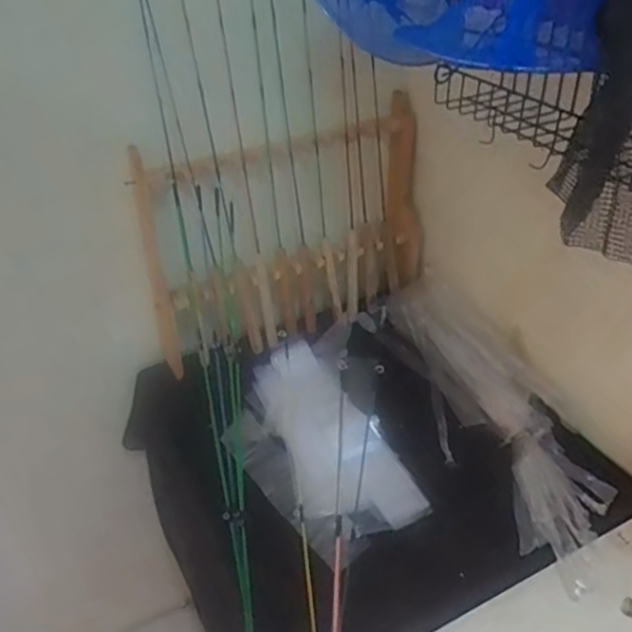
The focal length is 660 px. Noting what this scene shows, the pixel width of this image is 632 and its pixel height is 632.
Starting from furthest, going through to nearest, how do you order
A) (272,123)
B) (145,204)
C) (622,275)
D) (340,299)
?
1. (340,299)
2. (272,123)
3. (145,204)
4. (622,275)

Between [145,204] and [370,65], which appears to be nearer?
[145,204]

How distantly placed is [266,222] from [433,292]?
310mm

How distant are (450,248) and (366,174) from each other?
7.69 inches

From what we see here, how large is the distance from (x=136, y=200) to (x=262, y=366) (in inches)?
12.79

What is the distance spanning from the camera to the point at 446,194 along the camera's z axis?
3.704ft

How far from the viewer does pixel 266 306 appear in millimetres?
1146

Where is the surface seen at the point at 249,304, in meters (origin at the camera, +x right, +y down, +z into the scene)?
(-0.114, -0.020, 1.121)

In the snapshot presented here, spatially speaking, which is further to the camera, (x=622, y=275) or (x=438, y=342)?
(x=438, y=342)

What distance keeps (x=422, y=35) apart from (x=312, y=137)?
12.30 inches

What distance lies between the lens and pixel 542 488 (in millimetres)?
863

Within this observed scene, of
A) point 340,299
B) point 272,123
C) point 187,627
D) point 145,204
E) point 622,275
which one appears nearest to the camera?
point 622,275

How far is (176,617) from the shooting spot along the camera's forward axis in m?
1.427

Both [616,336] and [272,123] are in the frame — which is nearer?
[616,336]

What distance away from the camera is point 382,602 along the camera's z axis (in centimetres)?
77.5

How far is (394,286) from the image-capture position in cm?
121.8

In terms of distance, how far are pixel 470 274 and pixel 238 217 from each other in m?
0.394

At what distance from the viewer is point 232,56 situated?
3.353ft

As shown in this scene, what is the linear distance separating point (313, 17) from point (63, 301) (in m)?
0.589

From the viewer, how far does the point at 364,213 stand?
1.200 m

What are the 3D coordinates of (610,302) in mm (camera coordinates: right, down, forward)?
(392, -18, 879)

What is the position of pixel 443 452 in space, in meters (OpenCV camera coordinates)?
(0.180, 0.192, 0.931)

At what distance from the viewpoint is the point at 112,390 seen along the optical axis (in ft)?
3.946
